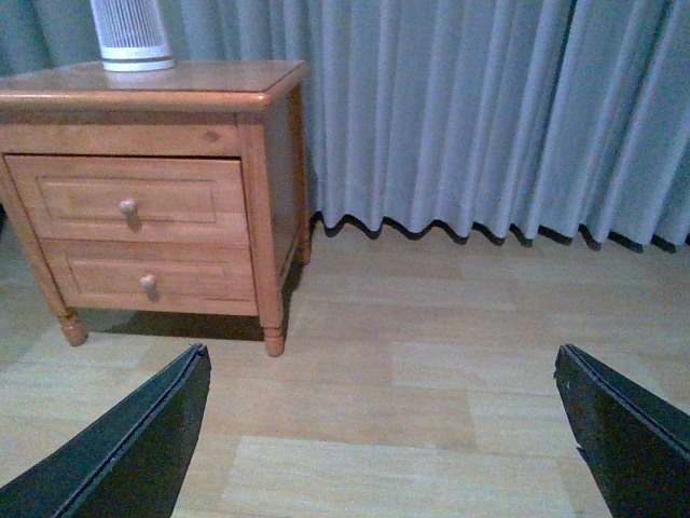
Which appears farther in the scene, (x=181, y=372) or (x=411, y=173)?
(x=411, y=173)

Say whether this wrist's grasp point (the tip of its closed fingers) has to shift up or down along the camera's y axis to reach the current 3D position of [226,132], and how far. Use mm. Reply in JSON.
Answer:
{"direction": "up", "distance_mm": 213}

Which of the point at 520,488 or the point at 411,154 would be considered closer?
the point at 520,488

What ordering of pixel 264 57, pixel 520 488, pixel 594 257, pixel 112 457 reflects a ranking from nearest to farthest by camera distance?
pixel 112 457 → pixel 520 488 → pixel 264 57 → pixel 594 257

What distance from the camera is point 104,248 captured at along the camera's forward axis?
72.7 cm

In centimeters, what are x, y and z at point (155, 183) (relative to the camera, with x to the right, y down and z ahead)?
(-29.5, -12.5, 66.5)

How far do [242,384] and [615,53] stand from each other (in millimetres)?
1079

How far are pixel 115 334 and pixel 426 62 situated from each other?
94.5 cm

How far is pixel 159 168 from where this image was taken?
0.653 meters

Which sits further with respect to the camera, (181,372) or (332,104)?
(332,104)

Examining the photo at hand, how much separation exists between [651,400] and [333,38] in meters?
1.067

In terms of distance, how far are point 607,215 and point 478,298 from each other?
0.471 metres

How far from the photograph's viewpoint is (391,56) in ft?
3.315

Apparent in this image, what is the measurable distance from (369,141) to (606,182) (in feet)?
2.123

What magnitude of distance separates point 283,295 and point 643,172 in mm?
971

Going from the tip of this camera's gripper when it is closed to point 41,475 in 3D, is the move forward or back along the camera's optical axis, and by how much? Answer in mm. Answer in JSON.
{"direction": "back", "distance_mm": 37}

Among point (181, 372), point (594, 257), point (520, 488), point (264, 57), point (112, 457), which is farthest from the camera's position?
point (594, 257)

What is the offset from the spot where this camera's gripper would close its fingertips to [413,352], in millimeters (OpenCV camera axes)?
(132, 158, 780)

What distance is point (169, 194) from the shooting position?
673 mm

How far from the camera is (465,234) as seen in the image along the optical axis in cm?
125.3

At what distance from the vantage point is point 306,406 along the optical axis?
2.478ft

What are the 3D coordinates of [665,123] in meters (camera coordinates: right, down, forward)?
(0.756, -0.332, 1.003)

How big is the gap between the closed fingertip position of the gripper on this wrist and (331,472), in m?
0.622

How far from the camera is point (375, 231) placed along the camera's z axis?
1.277 meters

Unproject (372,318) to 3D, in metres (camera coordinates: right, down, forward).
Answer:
(0.061, 0.124, 0.973)

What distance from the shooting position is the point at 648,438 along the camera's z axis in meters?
0.074

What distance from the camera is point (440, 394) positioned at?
0.784 metres
